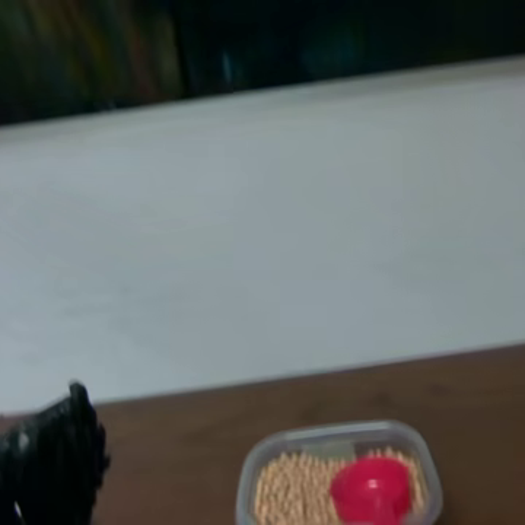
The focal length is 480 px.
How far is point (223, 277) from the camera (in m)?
0.610
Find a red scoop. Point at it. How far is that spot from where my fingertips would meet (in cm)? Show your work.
Where the fingertips would meet: at (321, 433), depth ≈ 9.5 cm
Red scoop: at (371, 487), depth ≈ 37.6 cm
Forward = object depth − fingertip depth = 37.6 − 9.5 = 28.1 cm
Right of the fingertips ≈ 3.9 cm
Down from the fingertips ≈ 14.7 cm
Straight-line distance = √(forward² + right² + down²) = √(28.1² + 3.9² + 14.7²) = 32.0 cm
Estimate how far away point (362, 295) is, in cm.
62.9
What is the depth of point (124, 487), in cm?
49.9
